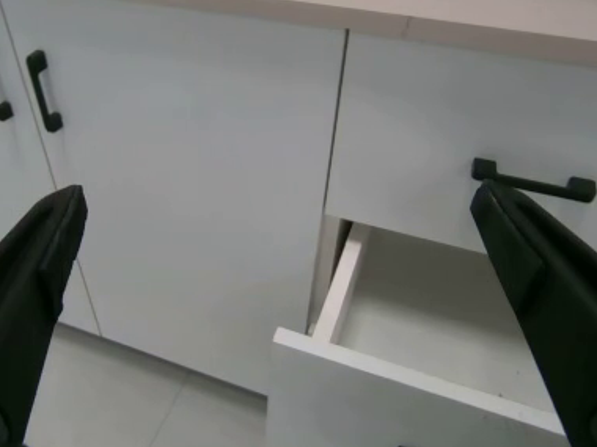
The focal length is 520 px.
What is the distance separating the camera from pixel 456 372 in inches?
26.10

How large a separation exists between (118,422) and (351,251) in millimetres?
595

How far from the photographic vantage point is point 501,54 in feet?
1.452

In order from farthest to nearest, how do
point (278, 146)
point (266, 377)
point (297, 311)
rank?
point (266, 377) → point (297, 311) → point (278, 146)

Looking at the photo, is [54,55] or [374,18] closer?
[374,18]

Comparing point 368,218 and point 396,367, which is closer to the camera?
point 396,367

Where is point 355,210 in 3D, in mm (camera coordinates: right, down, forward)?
(62, -14, 583)

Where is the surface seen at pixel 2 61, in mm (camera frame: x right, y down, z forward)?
(-360, -197, 592)

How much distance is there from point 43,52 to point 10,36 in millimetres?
46

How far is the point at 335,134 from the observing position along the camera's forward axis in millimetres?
535

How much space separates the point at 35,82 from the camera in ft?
1.863

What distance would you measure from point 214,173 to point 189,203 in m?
0.067

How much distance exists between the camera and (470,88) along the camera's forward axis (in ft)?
1.536

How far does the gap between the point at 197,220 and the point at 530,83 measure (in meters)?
0.403

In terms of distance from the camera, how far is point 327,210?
0.595 metres

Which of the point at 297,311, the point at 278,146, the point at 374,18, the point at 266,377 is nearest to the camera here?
the point at 374,18

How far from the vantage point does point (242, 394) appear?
0.963m

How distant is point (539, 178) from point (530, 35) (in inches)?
5.61

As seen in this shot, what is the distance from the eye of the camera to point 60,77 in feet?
1.909

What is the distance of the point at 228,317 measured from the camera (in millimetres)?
767

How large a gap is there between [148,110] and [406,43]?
291 millimetres

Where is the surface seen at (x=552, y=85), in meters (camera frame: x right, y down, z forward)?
(0.209, -0.115, 0.450)

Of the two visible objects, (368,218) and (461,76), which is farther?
(368,218)
